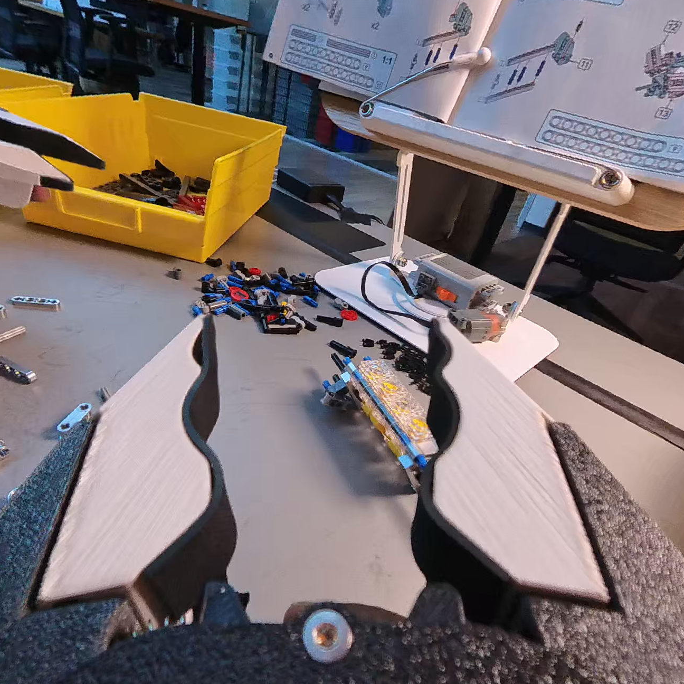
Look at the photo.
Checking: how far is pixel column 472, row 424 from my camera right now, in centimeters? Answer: about 9.0 cm
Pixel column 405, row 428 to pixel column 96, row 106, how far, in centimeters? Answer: about 53.7 cm
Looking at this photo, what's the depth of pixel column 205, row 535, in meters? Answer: about 0.066 m
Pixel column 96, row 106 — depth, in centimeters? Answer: about 50.9 cm
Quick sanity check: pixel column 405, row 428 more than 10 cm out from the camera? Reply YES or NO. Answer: YES
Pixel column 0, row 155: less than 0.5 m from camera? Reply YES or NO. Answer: YES
